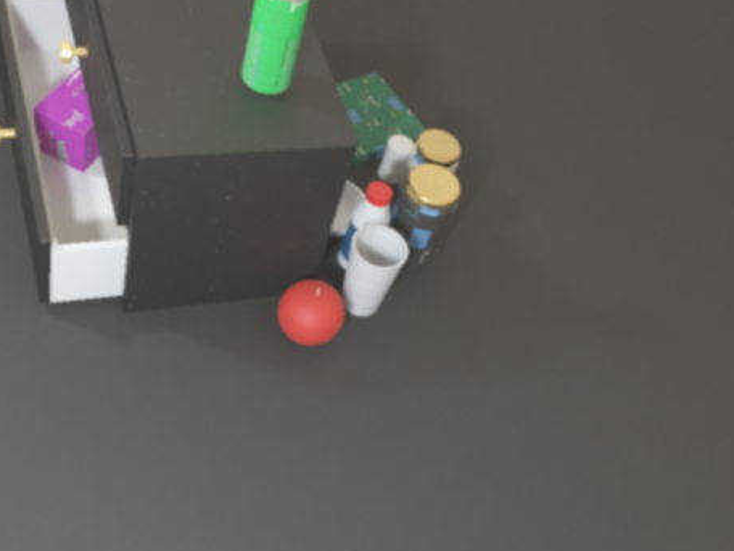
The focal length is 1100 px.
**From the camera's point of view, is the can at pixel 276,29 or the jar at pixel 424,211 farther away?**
The jar

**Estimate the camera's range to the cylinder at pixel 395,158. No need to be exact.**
Approx. 5 ft

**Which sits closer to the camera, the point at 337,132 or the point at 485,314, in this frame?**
The point at 337,132

